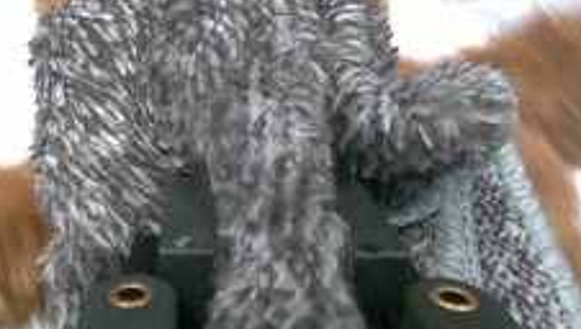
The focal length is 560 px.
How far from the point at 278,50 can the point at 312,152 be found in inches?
0.92

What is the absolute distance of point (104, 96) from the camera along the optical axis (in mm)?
104

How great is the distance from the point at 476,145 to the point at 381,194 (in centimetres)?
1.7

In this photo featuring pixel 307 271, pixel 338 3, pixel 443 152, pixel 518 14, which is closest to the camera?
pixel 307 271

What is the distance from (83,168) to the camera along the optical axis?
94 millimetres

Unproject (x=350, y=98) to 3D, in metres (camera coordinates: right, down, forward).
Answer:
(0.010, -0.011, 0.095)

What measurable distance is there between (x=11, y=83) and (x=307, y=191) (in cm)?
25.2

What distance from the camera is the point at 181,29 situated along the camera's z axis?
0.109 meters

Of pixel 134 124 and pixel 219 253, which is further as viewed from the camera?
pixel 134 124

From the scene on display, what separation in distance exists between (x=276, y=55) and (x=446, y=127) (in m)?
0.030

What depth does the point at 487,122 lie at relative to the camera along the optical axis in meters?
0.095

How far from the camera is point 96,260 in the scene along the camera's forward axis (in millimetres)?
88

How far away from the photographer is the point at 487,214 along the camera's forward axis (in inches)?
4.35

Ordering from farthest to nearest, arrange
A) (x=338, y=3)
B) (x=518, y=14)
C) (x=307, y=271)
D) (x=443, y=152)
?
(x=518, y=14) → (x=338, y=3) → (x=443, y=152) → (x=307, y=271)

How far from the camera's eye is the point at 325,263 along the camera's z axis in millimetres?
73

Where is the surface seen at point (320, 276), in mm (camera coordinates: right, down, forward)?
(3, 14, 71)

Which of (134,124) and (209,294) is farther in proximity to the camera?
(134,124)

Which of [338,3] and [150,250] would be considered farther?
[338,3]

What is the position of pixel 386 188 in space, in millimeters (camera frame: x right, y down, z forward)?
(16, 4, 100)

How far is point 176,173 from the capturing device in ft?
0.303

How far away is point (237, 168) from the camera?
8.3 cm

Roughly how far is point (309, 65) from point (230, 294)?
43mm
